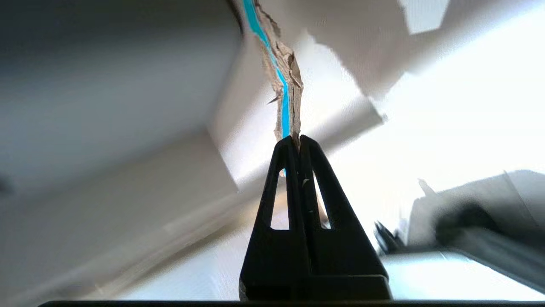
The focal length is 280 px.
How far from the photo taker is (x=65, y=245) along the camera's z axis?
37.2cm

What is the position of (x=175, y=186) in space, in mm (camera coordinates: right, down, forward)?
(-158, 53, 449)

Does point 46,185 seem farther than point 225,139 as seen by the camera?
No

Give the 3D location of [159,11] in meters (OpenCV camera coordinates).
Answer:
(-0.098, -0.124, 0.241)

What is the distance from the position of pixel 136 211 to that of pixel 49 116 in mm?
228

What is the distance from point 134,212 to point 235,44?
29.2 centimetres

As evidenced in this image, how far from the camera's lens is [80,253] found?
37.7 centimetres

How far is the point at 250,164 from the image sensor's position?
42.5cm

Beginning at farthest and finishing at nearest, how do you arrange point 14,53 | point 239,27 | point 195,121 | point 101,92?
point 195,121
point 239,27
point 101,92
point 14,53

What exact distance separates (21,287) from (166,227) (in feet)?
0.59

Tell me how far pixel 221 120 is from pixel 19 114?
0.27m

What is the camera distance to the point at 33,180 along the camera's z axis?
0.31 meters

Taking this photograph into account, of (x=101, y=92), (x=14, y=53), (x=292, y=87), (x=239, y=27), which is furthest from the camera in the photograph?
(x=239, y=27)

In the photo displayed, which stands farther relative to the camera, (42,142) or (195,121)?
(195,121)

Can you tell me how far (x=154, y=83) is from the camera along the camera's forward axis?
0.27 metres

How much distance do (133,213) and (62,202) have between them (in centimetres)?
9.2

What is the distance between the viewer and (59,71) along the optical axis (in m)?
0.20

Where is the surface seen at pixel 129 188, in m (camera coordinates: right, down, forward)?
(-0.219, 0.053, 0.421)

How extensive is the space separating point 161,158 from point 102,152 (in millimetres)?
116

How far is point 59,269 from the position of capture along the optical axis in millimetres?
364

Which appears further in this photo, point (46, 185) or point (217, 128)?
point (217, 128)

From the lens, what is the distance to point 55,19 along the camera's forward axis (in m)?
0.20

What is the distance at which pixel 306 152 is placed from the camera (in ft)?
0.36
